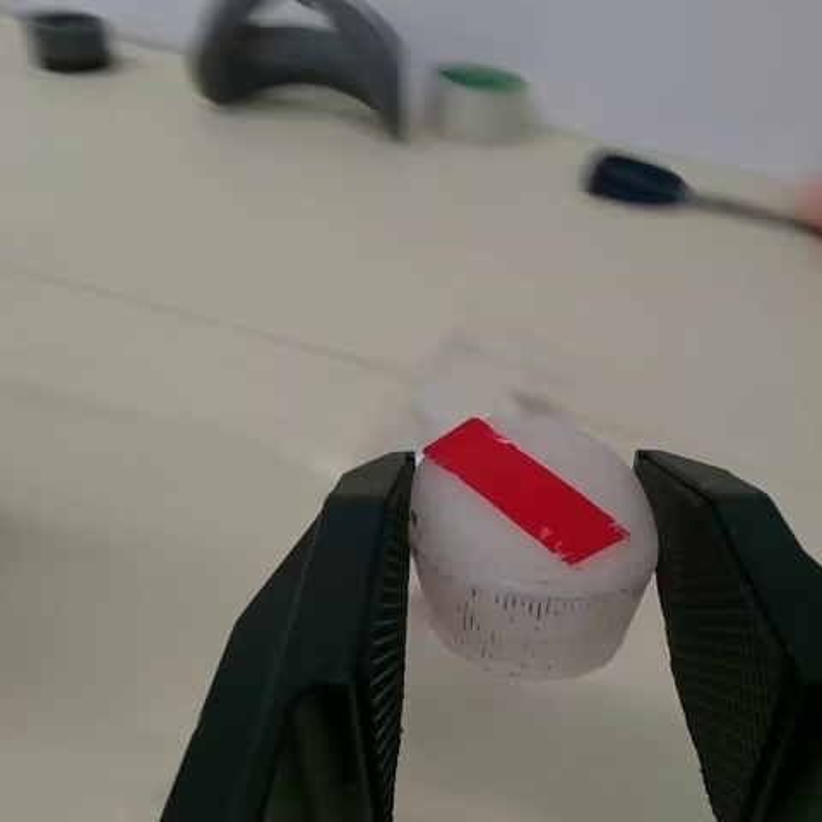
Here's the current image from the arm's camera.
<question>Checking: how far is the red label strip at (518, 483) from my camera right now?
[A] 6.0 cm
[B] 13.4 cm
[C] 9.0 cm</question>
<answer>[C] 9.0 cm</answer>
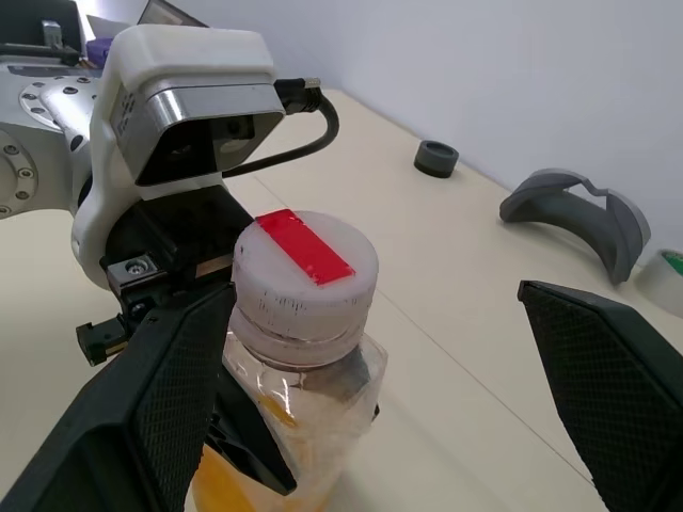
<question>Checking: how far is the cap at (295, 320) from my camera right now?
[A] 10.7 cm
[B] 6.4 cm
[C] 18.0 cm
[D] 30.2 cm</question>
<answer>[A] 10.7 cm</answer>
